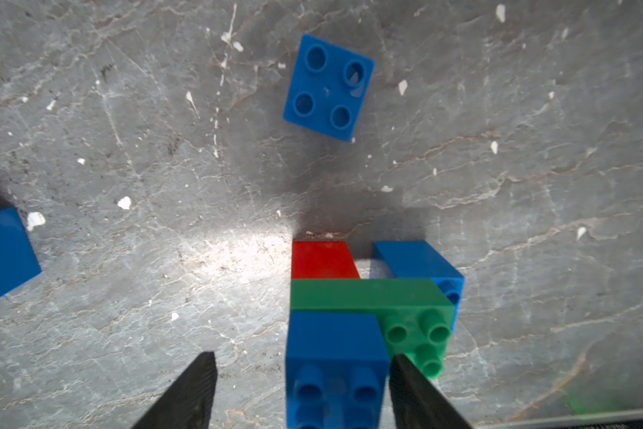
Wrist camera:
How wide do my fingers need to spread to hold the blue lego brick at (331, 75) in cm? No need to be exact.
Approximately 3 cm.
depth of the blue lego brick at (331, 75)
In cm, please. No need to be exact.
11 cm, roughly.
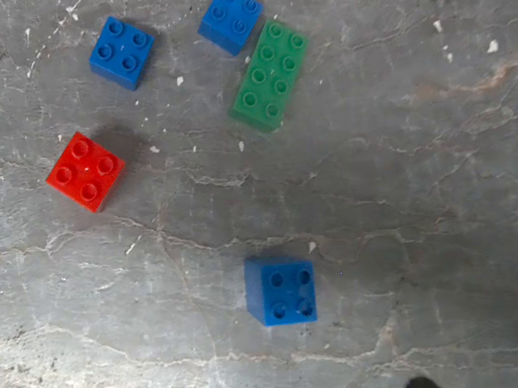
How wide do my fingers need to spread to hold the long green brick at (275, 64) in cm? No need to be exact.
Approximately 3 cm.
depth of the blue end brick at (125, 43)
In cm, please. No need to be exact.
27 cm, roughly.
